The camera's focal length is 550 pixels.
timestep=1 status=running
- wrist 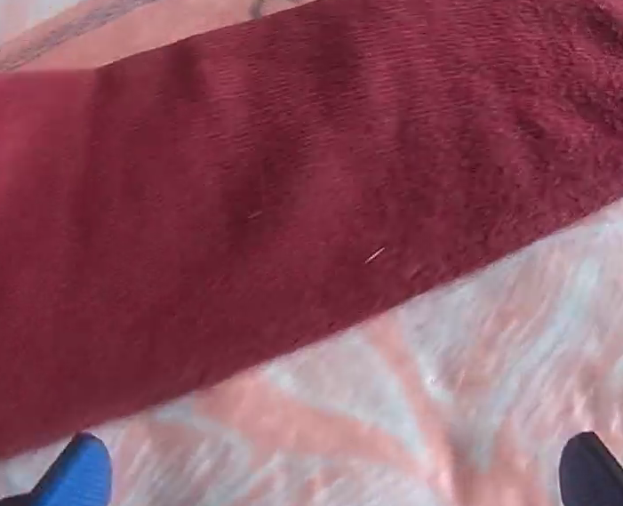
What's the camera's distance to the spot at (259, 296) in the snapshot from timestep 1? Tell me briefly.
Around 177mm.
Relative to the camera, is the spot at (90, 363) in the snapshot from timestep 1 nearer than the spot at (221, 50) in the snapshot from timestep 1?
Yes
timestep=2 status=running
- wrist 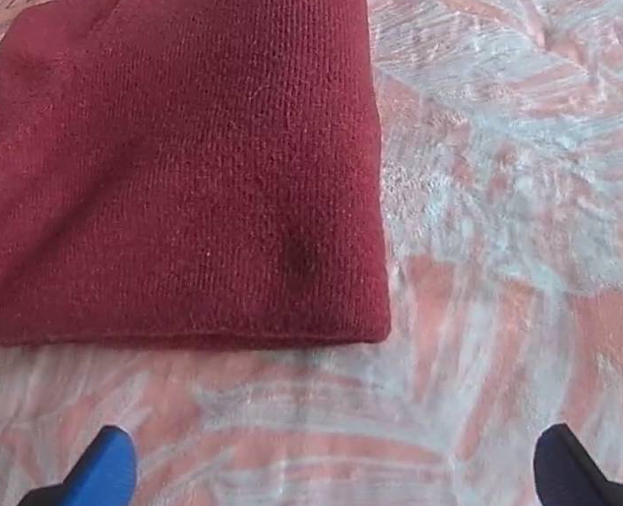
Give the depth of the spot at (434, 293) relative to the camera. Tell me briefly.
Looks like 243mm.
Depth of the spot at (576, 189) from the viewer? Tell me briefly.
Maybe 251mm.
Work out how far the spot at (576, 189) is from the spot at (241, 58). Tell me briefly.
roughly 179mm
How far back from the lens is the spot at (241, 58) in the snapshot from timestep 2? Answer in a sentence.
It's 255mm away.
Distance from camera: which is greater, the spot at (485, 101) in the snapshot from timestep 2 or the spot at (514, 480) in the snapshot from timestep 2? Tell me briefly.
Farther: the spot at (485, 101) in the snapshot from timestep 2
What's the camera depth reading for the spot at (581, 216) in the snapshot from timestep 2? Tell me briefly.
Estimated at 244mm.
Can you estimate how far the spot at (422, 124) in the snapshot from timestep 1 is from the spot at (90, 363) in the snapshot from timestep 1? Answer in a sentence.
My estimate is 142mm.
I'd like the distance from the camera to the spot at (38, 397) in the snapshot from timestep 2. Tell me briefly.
Maybe 266mm.
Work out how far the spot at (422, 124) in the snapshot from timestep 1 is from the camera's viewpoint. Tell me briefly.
Depth: 184mm.
